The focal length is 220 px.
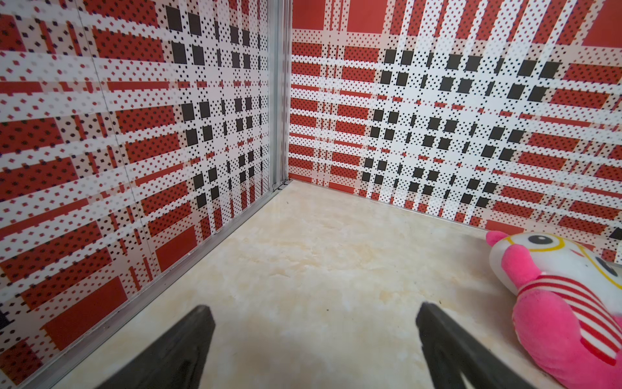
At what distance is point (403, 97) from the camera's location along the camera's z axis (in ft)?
1.446

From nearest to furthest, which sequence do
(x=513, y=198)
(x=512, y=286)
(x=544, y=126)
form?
(x=512, y=286) < (x=544, y=126) < (x=513, y=198)

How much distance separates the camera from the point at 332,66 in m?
0.460

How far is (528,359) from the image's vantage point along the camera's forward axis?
0.226 meters

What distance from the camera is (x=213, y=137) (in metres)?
0.375

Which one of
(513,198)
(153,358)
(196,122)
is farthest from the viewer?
(513,198)

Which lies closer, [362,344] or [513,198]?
[362,344]

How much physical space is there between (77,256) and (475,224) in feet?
2.195

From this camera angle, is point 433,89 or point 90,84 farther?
point 433,89

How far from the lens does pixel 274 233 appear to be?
371 millimetres

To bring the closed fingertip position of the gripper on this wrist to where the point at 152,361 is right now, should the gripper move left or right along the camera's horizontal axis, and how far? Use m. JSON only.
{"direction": "left", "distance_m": 0.047}

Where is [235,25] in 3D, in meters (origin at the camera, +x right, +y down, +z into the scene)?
(-0.131, -0.260, 0.363)

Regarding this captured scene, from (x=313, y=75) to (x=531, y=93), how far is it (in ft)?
1.298

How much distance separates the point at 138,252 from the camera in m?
0.295

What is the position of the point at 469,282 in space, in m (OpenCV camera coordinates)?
(0.221, 0.120, 0.312)

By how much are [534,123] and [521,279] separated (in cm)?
29.7

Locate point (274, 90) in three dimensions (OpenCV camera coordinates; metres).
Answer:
(-0.089, -0.212, 0.488)

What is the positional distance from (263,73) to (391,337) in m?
0.478

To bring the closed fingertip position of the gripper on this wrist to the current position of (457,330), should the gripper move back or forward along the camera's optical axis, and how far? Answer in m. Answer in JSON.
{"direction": "back", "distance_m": 0.019}

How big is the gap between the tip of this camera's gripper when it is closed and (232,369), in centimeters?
16.2

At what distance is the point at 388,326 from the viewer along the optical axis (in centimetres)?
24.5

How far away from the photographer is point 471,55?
381 mm

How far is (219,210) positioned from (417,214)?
0.411 meters

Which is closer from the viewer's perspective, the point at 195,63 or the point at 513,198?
the point at 195,63

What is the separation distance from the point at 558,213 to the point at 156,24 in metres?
0.726

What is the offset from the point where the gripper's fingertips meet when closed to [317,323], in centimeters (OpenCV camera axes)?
(0.3, 8.6, 14.7)

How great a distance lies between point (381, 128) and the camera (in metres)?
0.479
